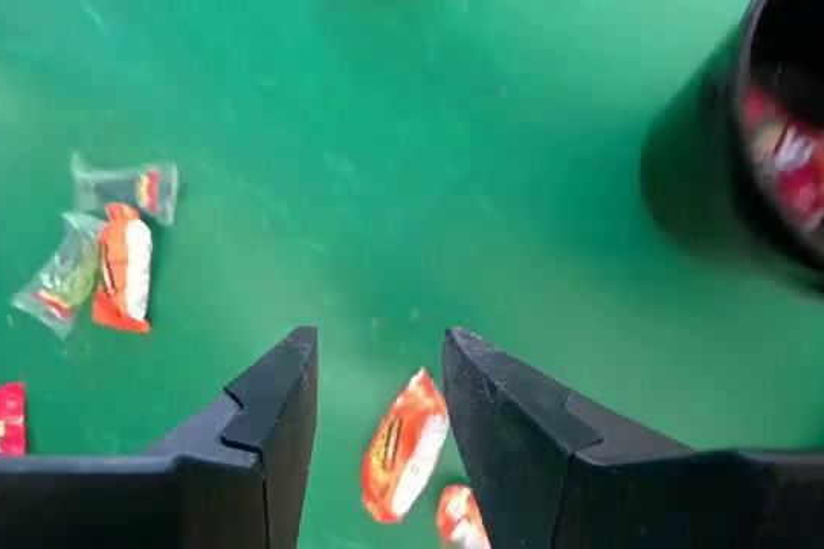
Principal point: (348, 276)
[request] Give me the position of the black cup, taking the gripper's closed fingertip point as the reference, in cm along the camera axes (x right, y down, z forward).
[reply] (19.9, -8.4, 13.1)
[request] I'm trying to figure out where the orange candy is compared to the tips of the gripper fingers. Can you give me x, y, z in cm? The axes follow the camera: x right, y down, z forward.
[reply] (1.5, 7.5, 16.2)
